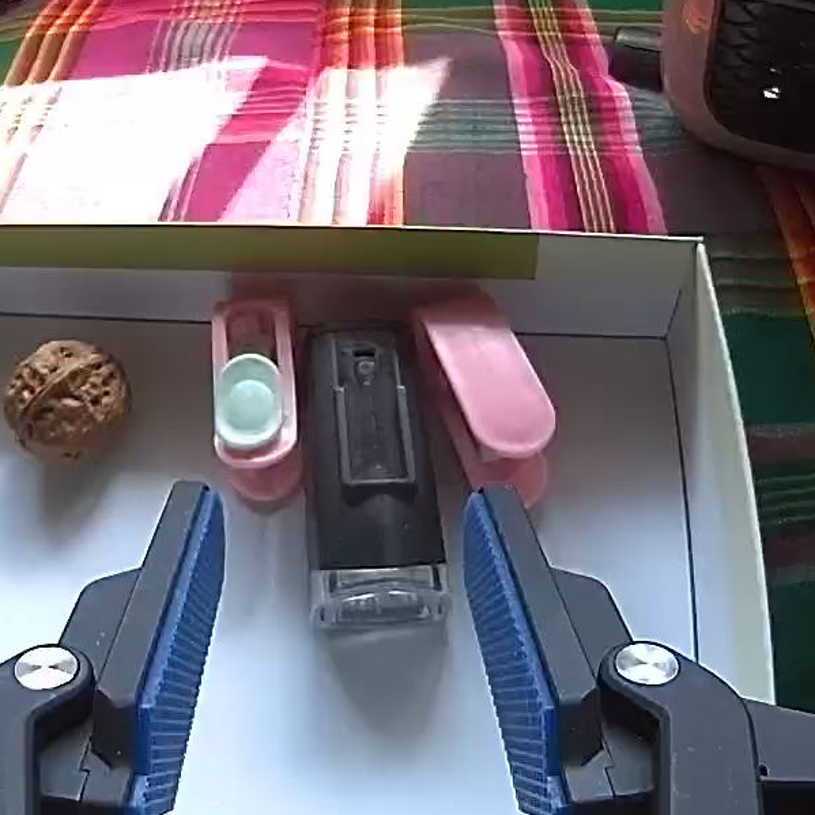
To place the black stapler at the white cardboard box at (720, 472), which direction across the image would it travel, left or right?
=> right
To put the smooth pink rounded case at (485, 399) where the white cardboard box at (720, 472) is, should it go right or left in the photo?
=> right
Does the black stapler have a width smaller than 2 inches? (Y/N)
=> Y
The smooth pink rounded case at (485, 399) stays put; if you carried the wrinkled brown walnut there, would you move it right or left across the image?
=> right
